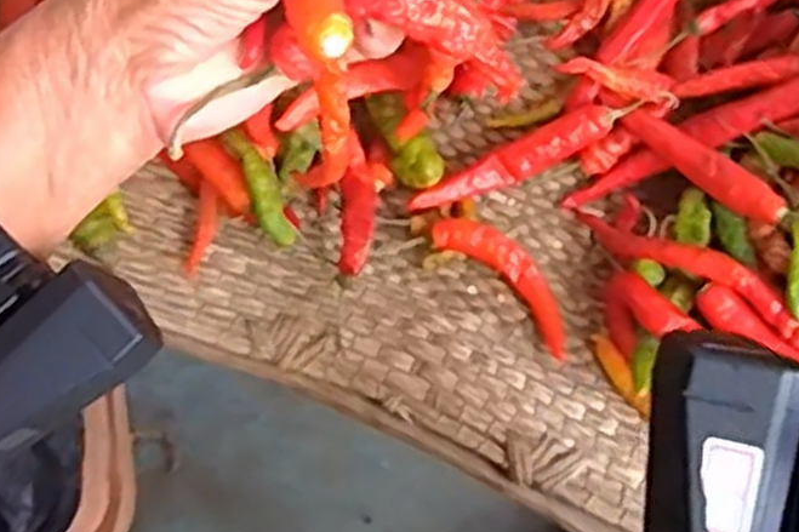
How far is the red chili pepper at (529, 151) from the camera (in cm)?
44.3
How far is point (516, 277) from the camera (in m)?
0.42
